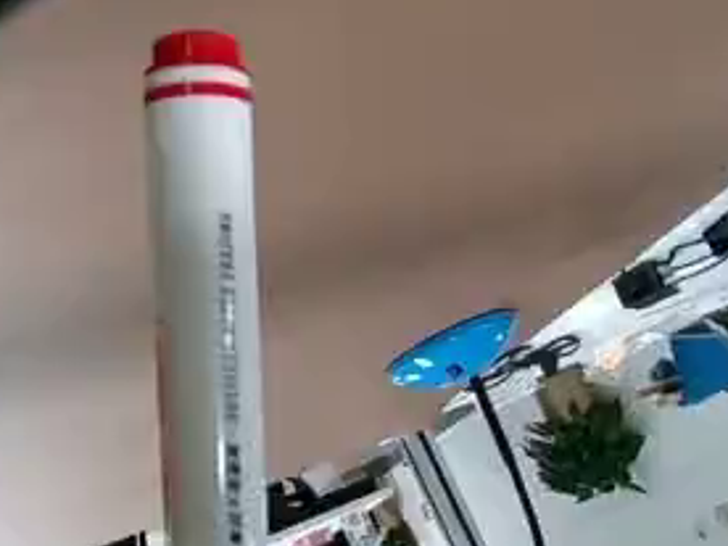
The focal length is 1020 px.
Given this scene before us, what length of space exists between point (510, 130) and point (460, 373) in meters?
0.46

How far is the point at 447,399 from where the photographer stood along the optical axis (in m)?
1.36

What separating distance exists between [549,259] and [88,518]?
549mm

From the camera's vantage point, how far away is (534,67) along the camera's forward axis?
51.7 centimetres

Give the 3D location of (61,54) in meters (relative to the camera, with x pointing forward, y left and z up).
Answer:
(0.336, 0.099, 0.071)

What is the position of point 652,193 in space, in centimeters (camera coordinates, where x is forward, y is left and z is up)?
(84.4, -23.0, 6.1)

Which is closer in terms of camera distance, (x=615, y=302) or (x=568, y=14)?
(x=568, y=14)

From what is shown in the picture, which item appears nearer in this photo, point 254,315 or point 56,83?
point 254,315

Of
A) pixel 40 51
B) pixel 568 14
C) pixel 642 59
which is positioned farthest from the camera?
pixel 642 59

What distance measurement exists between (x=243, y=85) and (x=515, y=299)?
860 millimetres

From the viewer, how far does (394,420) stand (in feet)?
4.39

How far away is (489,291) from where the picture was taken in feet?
2.99

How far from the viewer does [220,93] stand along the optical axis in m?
0.14

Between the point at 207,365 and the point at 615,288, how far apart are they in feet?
3.49

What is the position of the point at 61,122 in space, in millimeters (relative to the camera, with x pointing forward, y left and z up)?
(371, 110, 54)

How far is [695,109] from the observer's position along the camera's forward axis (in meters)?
0.69

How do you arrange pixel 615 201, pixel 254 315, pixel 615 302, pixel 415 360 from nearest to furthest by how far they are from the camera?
1. pixel 254 315
2. pixel 615 201
3. pixel 415 360
4. pixel 615 302

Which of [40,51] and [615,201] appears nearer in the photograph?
[40,51]

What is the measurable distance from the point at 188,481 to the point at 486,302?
0.81 meters

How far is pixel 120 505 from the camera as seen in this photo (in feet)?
3.48

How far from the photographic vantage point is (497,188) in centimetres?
66.2

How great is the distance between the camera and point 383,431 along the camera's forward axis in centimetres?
136.5

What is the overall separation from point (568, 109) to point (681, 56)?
69 mm
